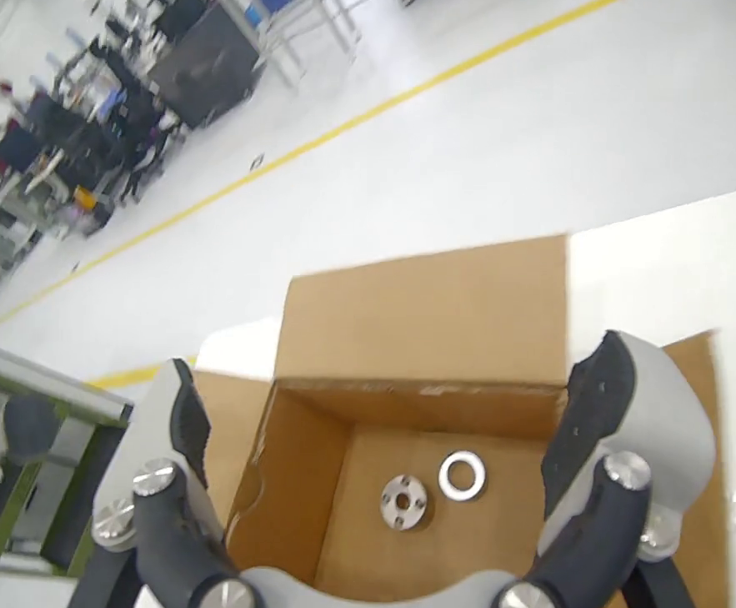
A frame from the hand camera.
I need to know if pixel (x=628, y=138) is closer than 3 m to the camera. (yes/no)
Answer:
yes
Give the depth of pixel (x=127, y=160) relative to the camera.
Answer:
about 4.07 m
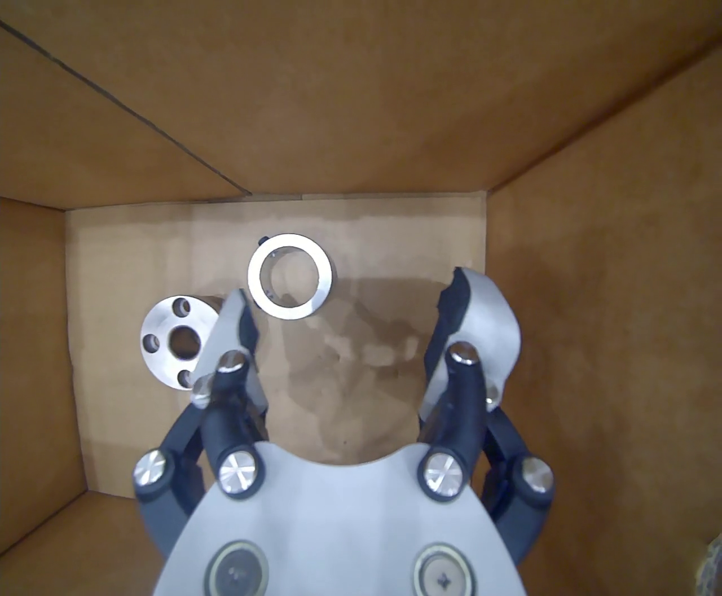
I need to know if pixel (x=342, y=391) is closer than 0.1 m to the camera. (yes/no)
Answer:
no
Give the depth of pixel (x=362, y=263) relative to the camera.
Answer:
about 0.16 m
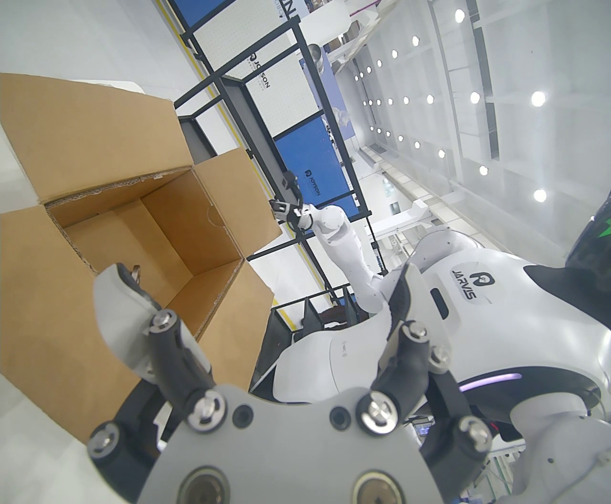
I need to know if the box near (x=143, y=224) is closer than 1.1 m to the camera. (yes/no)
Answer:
yes
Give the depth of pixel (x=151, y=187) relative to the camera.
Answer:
about 0.44 m
